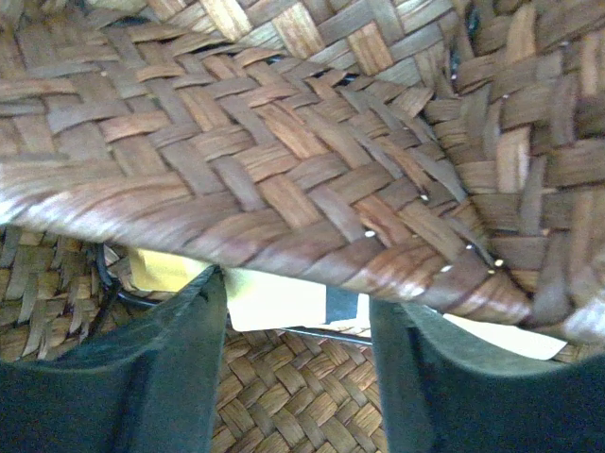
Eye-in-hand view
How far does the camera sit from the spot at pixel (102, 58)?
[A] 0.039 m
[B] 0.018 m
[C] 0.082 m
C
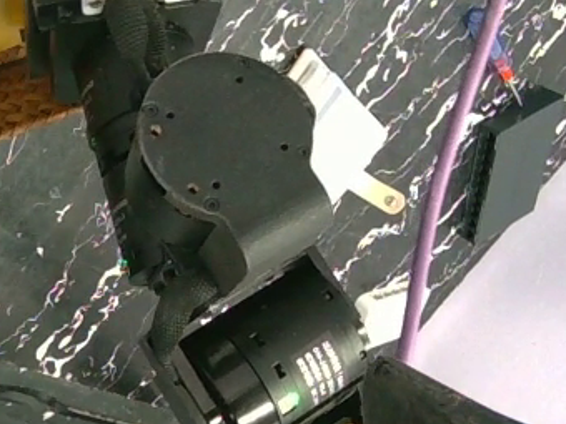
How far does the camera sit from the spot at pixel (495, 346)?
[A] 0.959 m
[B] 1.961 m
A
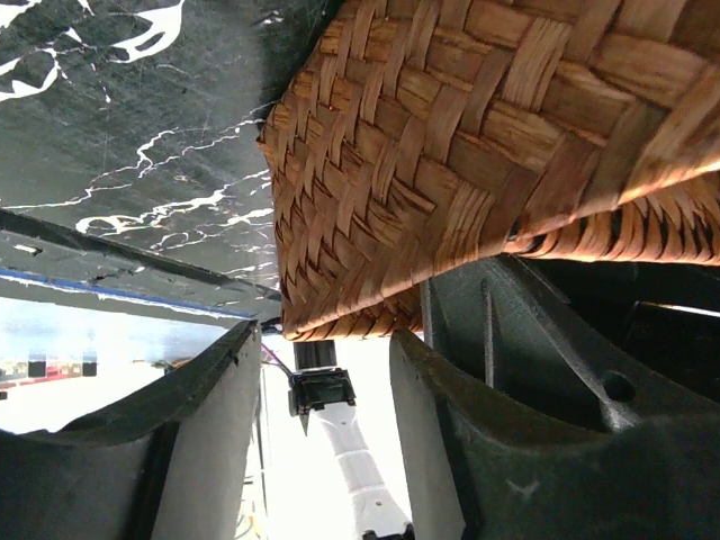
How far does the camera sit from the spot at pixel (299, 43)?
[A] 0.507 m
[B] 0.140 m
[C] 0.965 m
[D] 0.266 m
B
